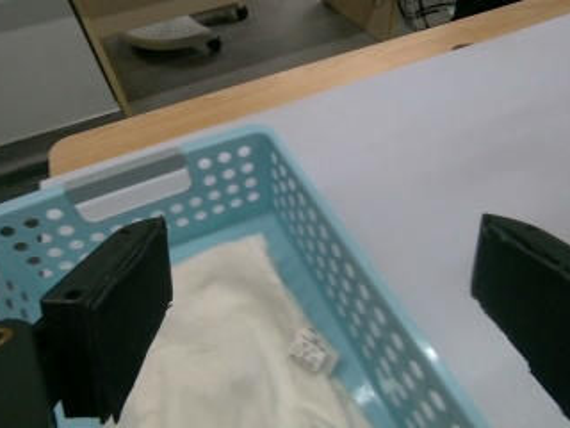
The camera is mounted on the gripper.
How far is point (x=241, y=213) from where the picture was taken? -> around 0.323 m
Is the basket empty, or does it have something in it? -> It has something in it
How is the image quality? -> Slightly soft and grainy
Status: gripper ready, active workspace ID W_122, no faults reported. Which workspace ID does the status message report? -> The status message reports workspace ID W_122.
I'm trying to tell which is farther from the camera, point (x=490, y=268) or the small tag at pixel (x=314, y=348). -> the small tag at pixel (x=314, y=348)
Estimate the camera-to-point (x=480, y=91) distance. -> around 0.429 m
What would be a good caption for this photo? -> A gripper's black fingers hover over a light blue plastic basket holding a white cloth.
